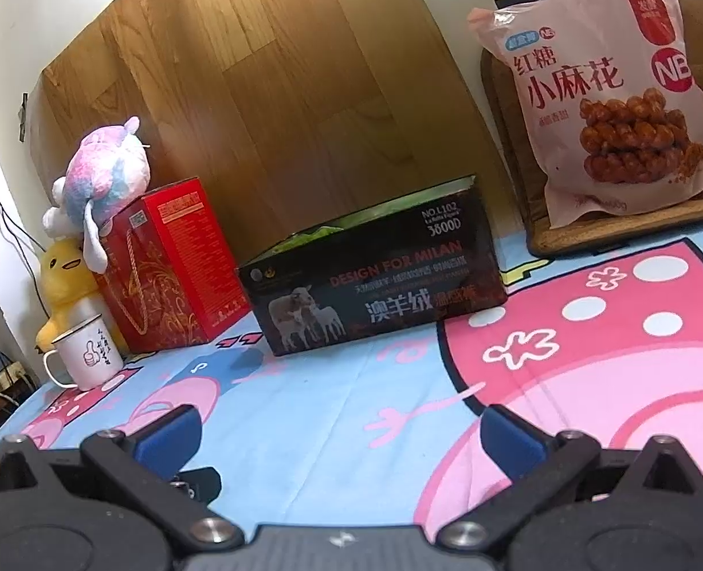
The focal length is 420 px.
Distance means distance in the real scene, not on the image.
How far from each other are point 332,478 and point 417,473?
4.3cm

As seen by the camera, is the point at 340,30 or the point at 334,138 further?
the point at 334,138

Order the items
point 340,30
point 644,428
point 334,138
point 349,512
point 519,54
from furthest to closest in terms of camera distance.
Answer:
point 334,138, point 340,30, point 519,54, point 349,512, point 644,428

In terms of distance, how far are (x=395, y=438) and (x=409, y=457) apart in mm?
17

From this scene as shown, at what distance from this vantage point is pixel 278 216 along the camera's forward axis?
1.807ft

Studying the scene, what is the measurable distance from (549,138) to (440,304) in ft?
0.662

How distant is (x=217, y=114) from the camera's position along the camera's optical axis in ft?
1.684

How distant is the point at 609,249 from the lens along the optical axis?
287mm

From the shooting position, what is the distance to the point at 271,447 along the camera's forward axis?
231mm

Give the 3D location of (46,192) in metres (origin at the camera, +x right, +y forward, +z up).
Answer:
(-0.603, 0.679, 0.195)

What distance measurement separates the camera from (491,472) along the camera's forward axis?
15.1 centimetres

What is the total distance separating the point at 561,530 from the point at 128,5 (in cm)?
73.0

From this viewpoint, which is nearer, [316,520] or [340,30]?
[316,520]

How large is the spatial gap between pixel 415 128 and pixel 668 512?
45.4 centimetres

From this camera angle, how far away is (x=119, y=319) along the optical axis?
1.869ft

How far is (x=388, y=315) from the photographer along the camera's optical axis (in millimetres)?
313

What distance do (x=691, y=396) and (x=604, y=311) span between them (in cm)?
9.2

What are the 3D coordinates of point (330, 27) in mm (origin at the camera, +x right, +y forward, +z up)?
(-21, 421, 291)

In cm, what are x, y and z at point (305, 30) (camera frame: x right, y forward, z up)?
(-5.0, 43.1, 29.6)

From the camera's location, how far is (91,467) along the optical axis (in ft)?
0.231

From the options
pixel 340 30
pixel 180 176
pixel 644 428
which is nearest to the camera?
pixel 644 428

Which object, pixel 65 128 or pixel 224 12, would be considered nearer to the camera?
pixel 224 12

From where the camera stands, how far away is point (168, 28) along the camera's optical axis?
482 millimetres
